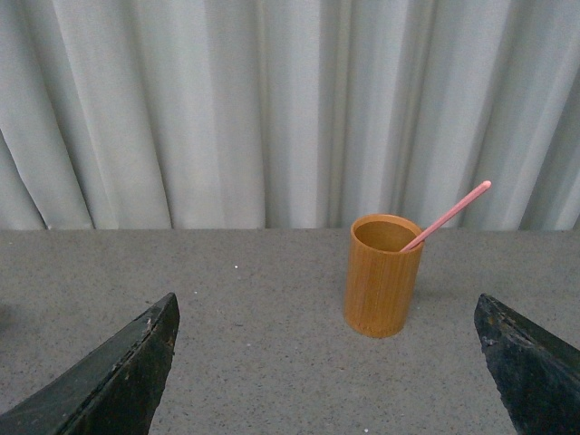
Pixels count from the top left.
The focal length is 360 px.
Q1. What's the range from the camera to the holder @ [382, 276] (cm)? Roughly is fine. Digits only.
A1. 39

Q2. Is the holder @ [382, 276] right of the gripper or left of it?
A2. right

